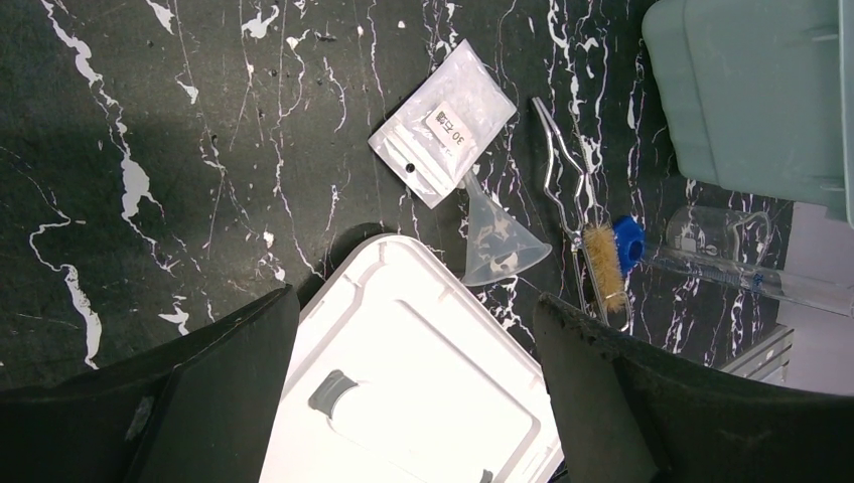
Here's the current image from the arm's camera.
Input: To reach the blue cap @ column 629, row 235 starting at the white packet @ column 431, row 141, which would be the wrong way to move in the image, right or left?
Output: left
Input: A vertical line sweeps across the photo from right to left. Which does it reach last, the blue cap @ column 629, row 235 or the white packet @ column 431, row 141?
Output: the white packet
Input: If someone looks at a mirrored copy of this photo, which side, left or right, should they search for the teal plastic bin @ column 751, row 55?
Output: left
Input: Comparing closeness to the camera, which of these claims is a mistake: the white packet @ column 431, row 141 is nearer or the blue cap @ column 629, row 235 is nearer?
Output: the blue cap is nearer
